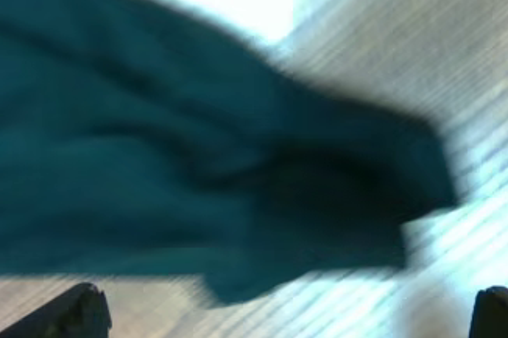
gripper has to go right for the black fabric seen at [45, 131]? Yes or no? -> no
What is the forward (approach-axis) distance from the jaw tips to the black fabric seen at [45, 131] in m? -> approx. 0.19 m
